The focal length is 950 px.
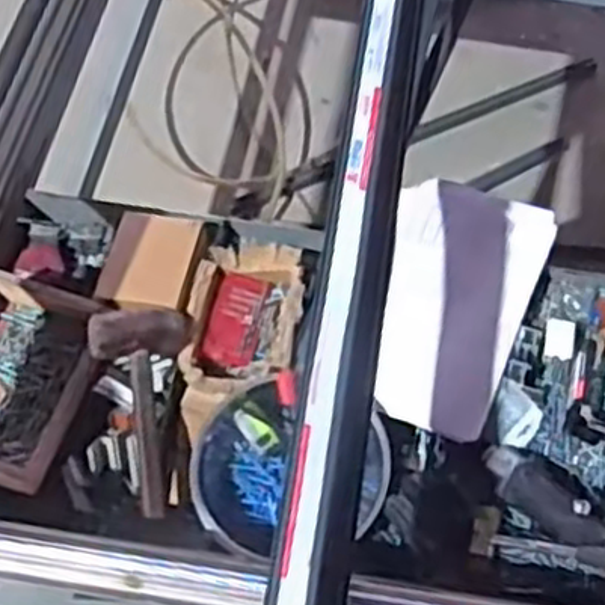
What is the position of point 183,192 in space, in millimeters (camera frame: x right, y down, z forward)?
(-232, -222, 1944)

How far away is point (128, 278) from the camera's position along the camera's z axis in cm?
122.0

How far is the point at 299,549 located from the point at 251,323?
1.775 feet

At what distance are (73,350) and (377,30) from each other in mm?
540

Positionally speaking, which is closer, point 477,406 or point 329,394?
point 329,394

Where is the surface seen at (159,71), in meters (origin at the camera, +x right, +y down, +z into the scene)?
(-0.304, -0.501, 2.099)

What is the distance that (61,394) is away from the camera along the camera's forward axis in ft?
3.842

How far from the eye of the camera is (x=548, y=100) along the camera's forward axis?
209.0 centimetres

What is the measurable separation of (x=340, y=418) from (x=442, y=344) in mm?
391

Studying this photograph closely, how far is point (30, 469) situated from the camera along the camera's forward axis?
3.724 ft

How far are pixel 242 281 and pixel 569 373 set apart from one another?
43.3 cm

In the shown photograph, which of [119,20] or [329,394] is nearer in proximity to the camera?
[329,394]

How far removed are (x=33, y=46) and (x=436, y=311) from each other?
56.1 cm

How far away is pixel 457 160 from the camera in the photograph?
1.979 metres

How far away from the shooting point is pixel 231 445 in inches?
45.22

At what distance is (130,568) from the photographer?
3.306 ft

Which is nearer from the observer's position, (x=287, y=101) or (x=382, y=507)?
(x=382, y=507)

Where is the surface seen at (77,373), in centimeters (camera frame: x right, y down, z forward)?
(-25.7, 8.1, 117.1)

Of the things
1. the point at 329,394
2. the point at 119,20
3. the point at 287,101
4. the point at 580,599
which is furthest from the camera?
the point at 287,101

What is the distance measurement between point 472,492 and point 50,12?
2.358 ft

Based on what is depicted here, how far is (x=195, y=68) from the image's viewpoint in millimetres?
2160

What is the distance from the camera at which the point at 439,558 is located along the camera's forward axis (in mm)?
1044

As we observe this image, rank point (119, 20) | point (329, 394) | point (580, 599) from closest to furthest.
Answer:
point (329, 394) < point (580, 599) < point (119, 20)
